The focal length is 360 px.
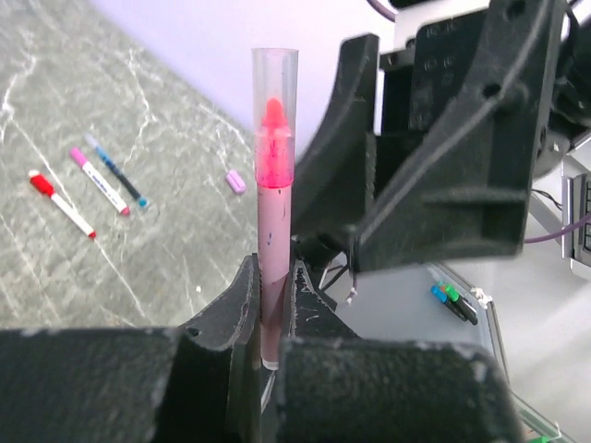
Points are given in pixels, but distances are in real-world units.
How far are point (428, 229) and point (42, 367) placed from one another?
118 mm

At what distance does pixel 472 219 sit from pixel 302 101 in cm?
70.8

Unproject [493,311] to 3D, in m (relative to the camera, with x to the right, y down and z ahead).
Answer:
(0.521, 0.229, 0.936)

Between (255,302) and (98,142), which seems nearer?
(255,302)

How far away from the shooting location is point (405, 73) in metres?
0.20

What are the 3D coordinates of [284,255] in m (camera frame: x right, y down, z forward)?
(-0.003, 0.010, 0.120)

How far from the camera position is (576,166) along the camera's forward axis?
582mm

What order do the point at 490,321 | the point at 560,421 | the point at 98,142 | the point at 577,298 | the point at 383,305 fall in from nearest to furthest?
the point at 98,142
the point at 383,305
the point at 490,321
the point at 577,298
the point at 560,421

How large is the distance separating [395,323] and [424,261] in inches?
23.06

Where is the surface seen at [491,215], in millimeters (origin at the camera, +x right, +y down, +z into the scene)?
(79, -3, 144)

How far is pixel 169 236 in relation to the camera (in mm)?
509

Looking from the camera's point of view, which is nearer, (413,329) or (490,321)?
(413,329)

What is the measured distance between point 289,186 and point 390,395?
0.08m

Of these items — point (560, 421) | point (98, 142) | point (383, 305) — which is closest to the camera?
point (98, 142)

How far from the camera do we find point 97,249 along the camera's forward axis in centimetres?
43.6

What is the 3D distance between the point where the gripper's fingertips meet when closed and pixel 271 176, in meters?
0.05

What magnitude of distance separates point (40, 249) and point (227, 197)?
29.5 centimetres

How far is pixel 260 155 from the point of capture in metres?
0.10

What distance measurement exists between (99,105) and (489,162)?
24.68 inches

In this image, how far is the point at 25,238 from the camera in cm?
39.7

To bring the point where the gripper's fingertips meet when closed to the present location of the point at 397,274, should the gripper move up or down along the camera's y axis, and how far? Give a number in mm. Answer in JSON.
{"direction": "down", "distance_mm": 92}

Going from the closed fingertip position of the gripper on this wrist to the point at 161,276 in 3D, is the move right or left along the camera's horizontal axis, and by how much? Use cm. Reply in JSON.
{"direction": "left", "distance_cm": 16.5}

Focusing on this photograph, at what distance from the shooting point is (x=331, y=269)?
2.176 feet

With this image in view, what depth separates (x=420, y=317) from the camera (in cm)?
73.0

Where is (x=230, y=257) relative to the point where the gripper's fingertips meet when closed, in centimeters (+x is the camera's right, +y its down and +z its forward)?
(-9.1, 3.4, 39.9)

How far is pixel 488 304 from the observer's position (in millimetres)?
942

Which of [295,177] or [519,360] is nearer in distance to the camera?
[295,177]
